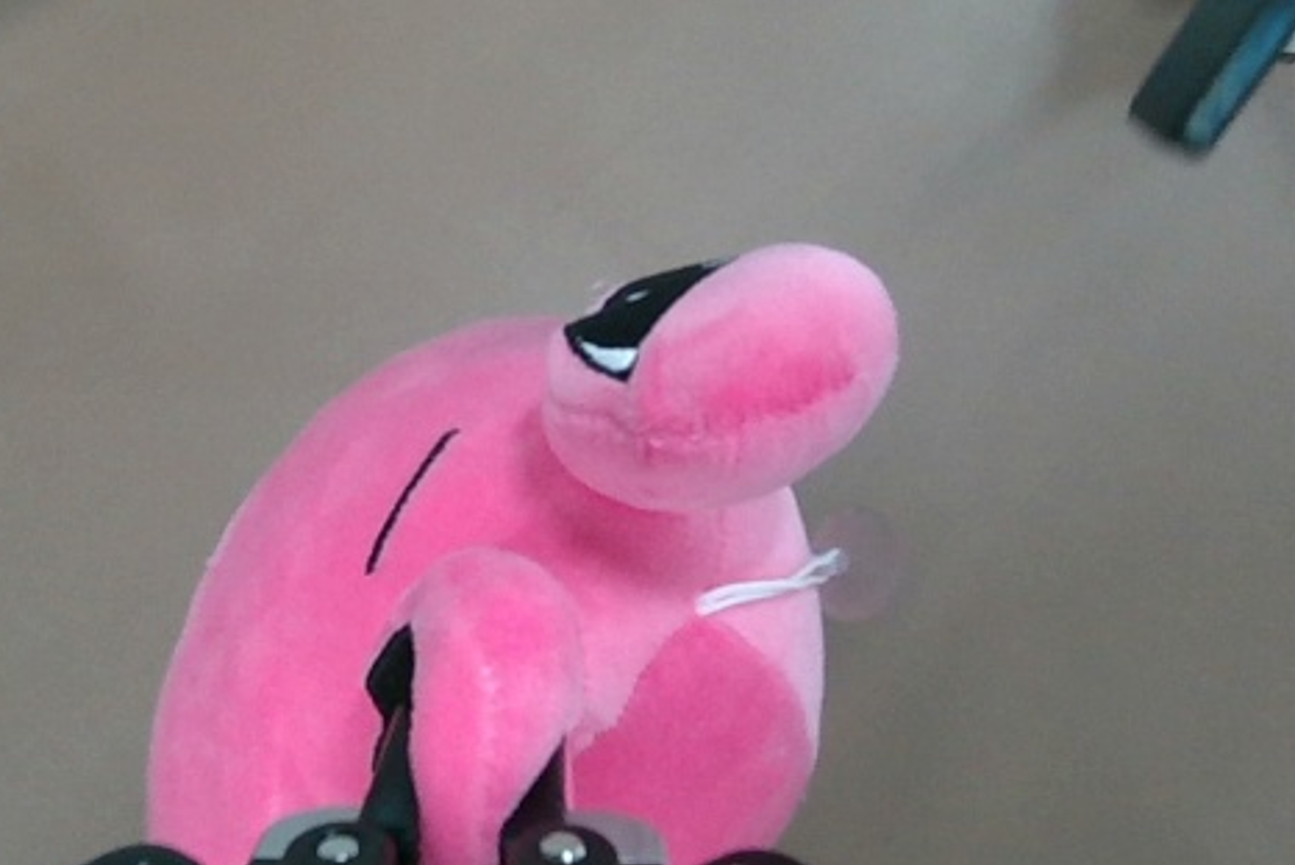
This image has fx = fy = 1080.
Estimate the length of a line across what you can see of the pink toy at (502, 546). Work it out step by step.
True size: about 14.9 cm
Opposite edges: (333, 400), (797, 799)
Size in the image = sqrt((797 - 333)^2 + (799 - 400)^2) = 612 px
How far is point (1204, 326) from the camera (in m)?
0.692
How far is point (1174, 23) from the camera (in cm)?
80.9
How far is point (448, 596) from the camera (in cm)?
18.0
